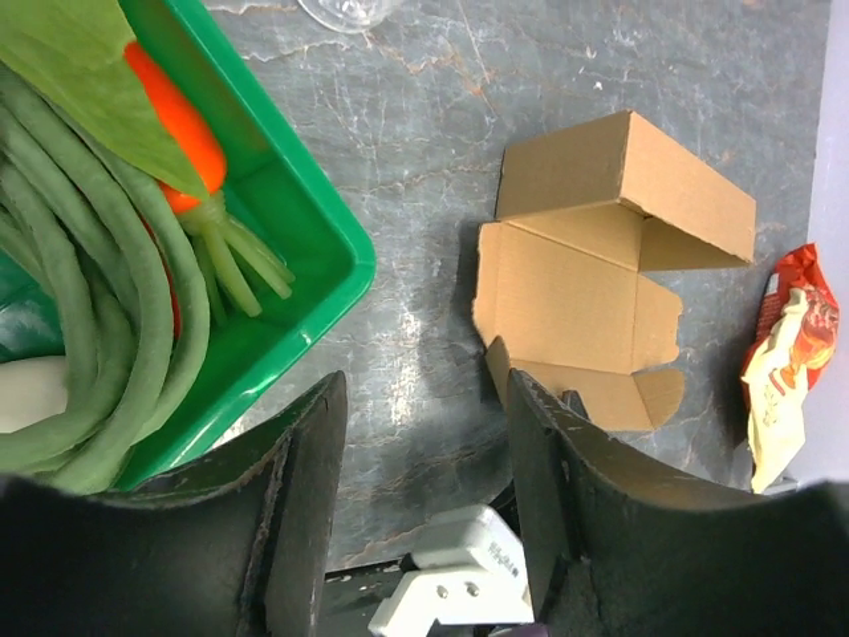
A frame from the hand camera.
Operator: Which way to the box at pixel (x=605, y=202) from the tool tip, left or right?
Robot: right
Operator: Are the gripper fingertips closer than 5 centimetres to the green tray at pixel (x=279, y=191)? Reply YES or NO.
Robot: NO.
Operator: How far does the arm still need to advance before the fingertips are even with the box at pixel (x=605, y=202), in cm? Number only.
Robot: 14.4
